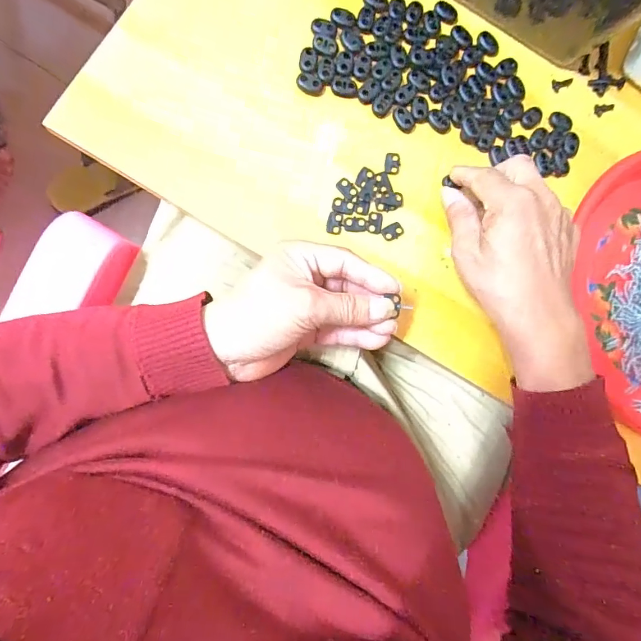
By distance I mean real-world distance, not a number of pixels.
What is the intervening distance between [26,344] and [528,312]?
0.321 meters

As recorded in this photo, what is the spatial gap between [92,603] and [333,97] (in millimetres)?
362

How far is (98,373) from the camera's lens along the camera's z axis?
25.1 centimetres

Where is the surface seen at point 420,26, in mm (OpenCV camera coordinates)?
(85, -251, 357)

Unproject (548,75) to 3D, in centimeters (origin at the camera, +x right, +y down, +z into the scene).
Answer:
(20.4, -22.0, 37.6)

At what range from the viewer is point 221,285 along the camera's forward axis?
0.358 meters

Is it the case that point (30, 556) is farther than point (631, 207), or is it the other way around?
point (631, 207)

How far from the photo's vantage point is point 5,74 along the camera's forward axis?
698 millimetres

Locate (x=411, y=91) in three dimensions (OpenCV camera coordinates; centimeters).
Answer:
(7.6, -19.2, 35.0)

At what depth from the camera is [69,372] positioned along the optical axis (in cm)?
24.9

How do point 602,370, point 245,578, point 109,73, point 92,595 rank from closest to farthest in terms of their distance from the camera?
1. point 92,595
2. point 245,578
3. point 109,73
4. point 602,370

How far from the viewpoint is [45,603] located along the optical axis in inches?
5.93

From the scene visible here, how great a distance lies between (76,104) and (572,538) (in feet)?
1.533

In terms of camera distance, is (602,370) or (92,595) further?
(602,370)

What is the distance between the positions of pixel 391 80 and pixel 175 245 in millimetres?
226

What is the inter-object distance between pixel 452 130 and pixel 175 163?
0.233 metres

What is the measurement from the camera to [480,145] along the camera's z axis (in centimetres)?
35.9

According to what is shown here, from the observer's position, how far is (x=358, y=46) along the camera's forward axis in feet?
1.141

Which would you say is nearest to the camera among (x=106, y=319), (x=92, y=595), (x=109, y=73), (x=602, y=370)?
(x=92, y=595)

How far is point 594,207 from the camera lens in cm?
35.3

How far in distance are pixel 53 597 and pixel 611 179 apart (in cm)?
44.5

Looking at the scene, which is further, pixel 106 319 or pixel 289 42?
pixel 289 42

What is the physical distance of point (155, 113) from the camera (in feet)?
1.073
